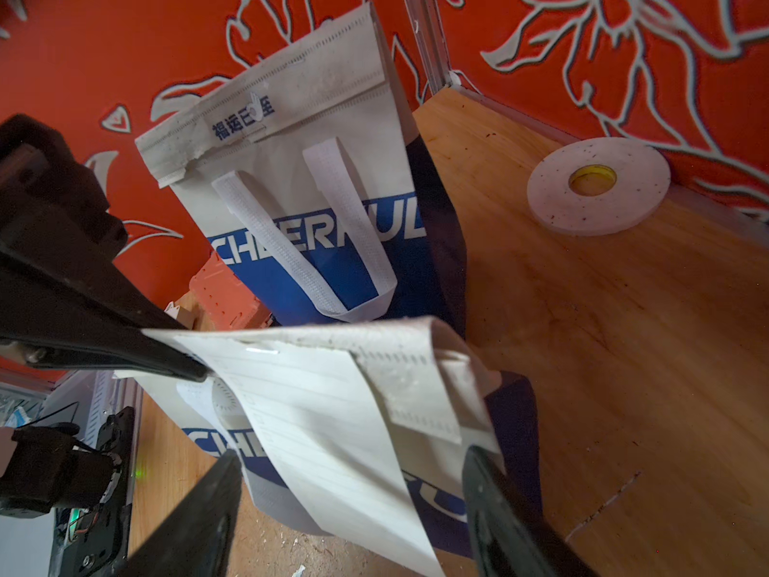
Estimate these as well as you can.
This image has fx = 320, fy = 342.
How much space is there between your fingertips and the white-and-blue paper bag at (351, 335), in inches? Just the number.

1.7

